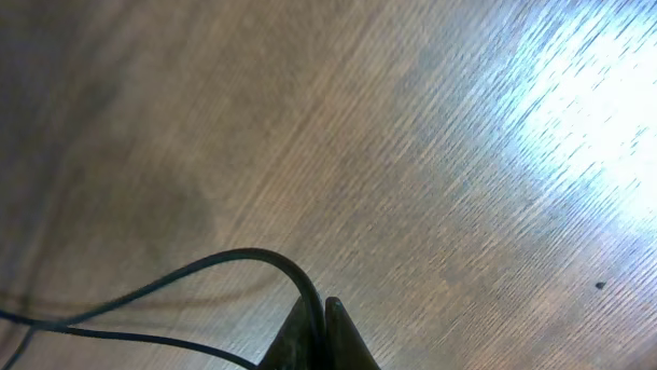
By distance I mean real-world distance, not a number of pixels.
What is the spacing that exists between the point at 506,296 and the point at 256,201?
13.7cm

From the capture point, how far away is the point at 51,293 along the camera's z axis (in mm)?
185

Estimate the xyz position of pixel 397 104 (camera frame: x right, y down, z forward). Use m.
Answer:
(0.030, -0.035, 0.152)

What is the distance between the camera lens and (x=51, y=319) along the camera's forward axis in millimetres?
190

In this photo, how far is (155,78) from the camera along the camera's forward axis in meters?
0.149

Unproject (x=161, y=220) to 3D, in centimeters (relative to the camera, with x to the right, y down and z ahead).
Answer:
(-8.3, 1.8, 17.1)

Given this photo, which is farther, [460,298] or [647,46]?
[460,298]

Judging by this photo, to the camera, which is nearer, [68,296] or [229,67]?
[229,67]

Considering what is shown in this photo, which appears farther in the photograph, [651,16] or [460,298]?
[460,298]

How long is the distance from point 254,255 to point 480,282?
0.116m

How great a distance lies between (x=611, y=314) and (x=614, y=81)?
0.398ft

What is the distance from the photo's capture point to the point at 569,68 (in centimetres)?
14.7

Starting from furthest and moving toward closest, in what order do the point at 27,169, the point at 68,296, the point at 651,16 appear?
the point at 68,296, the point at 27,169, the point at 651,16

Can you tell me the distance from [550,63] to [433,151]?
59 mm

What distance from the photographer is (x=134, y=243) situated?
0.175 m

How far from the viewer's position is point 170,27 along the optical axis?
143 millimetres

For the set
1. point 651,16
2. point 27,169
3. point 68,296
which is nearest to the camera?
point 651,16

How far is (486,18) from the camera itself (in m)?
0.141

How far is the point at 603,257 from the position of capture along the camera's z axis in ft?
0.573

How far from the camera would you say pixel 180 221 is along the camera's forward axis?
171mm

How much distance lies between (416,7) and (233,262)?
14.4 cm

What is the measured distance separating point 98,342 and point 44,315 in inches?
1.27

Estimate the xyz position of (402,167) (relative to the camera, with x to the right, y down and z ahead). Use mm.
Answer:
(34, -8, 161)
